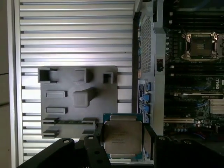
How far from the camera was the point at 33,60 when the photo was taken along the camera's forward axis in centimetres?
39.7

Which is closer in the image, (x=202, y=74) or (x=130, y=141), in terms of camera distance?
(x=130, y=141)

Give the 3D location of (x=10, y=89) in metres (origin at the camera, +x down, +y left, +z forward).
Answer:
(0.010, 0.296, 0.400)

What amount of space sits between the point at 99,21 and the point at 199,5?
25.8 cm

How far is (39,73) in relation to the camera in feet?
1.16

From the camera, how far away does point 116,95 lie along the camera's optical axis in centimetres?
39.3

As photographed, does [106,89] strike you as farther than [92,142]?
Yes

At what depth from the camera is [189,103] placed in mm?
374

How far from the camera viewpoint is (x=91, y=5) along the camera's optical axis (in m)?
0.39

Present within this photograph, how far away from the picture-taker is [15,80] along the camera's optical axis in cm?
40.4

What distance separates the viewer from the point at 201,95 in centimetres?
30.2

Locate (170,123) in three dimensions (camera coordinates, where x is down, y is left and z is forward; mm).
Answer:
(100, -155, 367)

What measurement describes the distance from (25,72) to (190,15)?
484 mm

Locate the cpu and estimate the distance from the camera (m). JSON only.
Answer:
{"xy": [122, 137], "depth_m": 0.156}

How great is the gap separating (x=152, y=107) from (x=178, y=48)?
220 mm

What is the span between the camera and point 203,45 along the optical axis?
365mm

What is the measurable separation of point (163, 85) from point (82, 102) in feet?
0.47

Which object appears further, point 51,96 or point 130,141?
point 51,96
